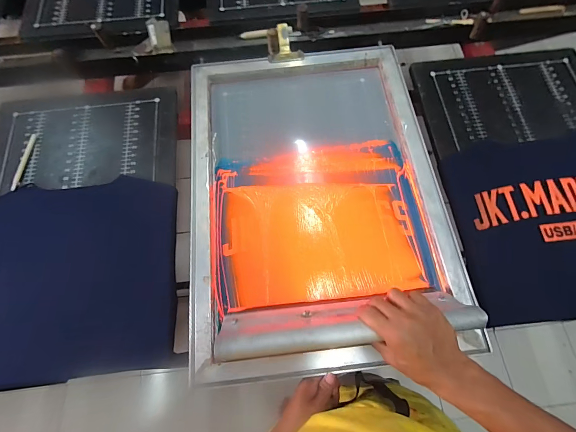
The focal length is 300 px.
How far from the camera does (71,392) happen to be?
3.858ft

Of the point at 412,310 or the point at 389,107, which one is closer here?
the point at 412,310

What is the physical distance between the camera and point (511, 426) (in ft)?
0.992

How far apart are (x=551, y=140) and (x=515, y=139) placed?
0.070 meters

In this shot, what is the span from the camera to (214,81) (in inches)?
27.87

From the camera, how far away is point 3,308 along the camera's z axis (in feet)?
1.884

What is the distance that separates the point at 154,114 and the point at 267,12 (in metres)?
0.394

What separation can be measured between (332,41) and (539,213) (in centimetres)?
57.0

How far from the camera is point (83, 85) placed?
2.402ft

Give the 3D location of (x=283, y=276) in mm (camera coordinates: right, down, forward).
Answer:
(-8, 110, 538)

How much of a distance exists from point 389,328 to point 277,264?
0.241 metres

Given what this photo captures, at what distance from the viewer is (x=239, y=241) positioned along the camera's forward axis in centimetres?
56.1

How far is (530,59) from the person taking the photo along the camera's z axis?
72.0cm

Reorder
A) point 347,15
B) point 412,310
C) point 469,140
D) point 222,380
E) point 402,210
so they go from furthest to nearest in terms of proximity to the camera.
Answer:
point 347,15
point 469,140
point 402,210
point 222,380
point 412,310

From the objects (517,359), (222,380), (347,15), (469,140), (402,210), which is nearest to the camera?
(222,380)

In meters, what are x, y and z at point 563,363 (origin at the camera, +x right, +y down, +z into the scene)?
(1.075, 0.576, 1.155)

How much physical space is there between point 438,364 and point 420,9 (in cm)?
83.8

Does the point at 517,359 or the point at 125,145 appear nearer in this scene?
the point at 125,145

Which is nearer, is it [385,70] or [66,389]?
[385,70]

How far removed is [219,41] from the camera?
745mm

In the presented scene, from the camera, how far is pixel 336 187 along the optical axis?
23.66 inches

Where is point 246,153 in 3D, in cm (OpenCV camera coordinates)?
(-8.8, -13.2, 64.4)

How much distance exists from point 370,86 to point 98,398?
151.0 cm
